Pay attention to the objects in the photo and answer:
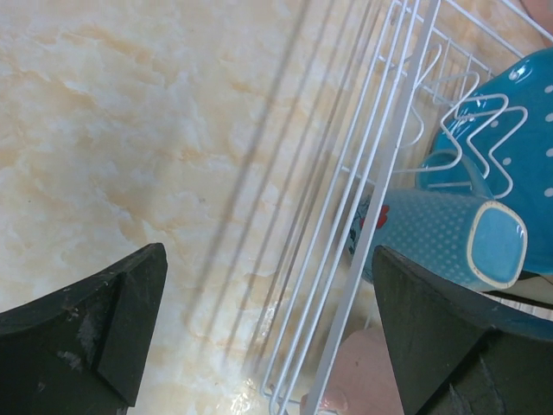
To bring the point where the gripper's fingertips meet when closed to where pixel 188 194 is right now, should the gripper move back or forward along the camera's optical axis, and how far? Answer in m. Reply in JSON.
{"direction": "forward", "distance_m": 0.141}

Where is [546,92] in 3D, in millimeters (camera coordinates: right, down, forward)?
(225, -96, 314)

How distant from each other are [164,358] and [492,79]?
375 mm

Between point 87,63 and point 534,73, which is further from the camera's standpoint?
point 534,73

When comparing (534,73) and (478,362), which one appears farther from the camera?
(534,73)

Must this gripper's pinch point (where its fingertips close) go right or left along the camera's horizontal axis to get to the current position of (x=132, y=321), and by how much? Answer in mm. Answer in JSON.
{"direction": "left", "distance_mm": 40}

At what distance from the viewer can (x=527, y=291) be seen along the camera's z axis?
0.32 meters

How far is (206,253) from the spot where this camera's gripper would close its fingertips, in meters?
0.15

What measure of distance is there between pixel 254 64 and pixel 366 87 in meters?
0.11

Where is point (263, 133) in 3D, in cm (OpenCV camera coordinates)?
(-1.2, -6.2, 31.6)

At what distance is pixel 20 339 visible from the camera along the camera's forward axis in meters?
0.06

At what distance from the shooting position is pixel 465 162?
0.34m

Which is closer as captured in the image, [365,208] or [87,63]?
[87,63]

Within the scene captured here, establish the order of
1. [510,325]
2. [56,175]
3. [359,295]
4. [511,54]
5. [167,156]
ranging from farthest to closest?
[511,54] > [359,295] > [167,156] > [56,175] > [510,325]

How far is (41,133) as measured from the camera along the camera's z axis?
0.830 feet

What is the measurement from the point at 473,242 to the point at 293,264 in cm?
14.5

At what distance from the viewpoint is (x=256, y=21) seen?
1.048 ft

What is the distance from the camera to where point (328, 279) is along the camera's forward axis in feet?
1.09

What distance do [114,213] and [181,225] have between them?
4.9cm

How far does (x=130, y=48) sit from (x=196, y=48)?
0.05 m

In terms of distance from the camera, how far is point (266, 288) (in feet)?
1.02

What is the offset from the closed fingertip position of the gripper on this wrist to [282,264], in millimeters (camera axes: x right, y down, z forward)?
(9, 28, 167)

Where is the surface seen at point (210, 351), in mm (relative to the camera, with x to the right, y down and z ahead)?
(-52, 112, 290)

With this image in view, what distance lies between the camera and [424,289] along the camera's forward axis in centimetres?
10.0

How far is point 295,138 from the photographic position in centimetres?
32.8

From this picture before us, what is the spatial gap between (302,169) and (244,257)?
92mm

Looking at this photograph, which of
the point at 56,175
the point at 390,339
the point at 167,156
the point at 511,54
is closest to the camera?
the point at 390,339
